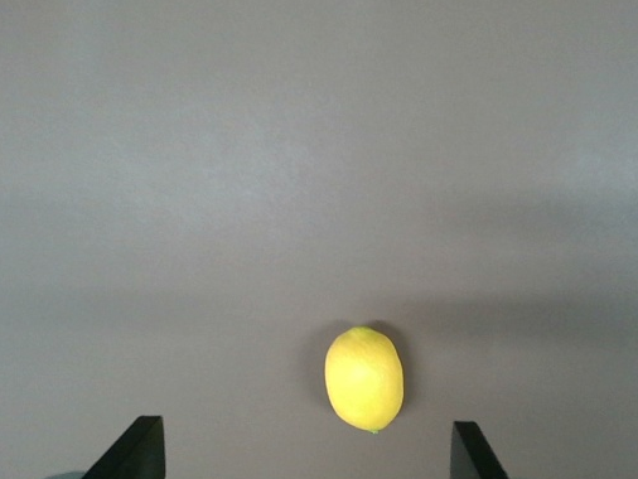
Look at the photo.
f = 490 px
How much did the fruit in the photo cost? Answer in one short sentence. I can't tell its price from the photo.
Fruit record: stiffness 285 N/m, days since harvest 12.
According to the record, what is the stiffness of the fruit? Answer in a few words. 285 N/m
Estimate, in the real 3D scene, the distance from the lemon seen at x=365, y=378 to the spot at pixel x=308, y=261. In inches, please. Answer in JSON. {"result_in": 4.5}
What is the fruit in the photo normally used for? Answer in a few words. Flavoring food and drinks
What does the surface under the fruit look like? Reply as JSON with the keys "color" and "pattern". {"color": "gray", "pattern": "plain"}
